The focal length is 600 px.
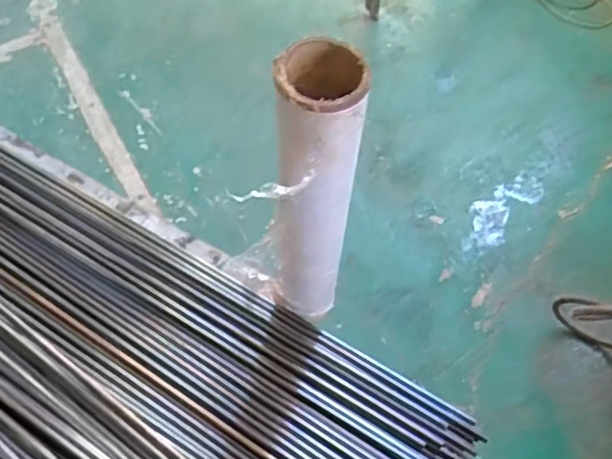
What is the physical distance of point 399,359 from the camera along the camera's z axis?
4.978 feet

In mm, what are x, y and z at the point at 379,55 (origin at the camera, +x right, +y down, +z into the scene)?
(250, -588, 2043)

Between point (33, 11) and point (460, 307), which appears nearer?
point (460, 307)

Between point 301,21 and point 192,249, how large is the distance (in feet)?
4.08

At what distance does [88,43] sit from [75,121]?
1.088ft

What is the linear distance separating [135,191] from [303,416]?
1.03 metres

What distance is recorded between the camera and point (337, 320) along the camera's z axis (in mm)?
1534

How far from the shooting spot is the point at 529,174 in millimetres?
1808

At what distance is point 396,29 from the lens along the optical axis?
2.08 meters

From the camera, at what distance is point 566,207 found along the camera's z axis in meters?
1.73

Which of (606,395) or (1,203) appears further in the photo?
(606,395)

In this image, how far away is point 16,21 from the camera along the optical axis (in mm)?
2035

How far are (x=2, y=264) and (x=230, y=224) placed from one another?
732 mm

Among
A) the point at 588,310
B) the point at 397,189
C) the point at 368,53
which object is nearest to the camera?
the point at 588,310

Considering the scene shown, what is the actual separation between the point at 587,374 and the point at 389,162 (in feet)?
2.63

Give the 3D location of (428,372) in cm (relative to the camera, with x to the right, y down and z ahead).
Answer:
(30.7, 35.6, 150.8)

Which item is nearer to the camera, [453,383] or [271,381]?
[271,381]

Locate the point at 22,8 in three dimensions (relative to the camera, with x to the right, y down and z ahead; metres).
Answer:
(-0.965, -0.749, 2.054)

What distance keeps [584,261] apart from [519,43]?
32.99 inches

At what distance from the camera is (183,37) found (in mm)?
2071

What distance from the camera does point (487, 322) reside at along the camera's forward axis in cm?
156.7

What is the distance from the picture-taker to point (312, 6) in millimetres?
2131

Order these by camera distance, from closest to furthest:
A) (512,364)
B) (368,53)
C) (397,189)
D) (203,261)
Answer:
(203,261), (512,364), (397,189), (368,53)
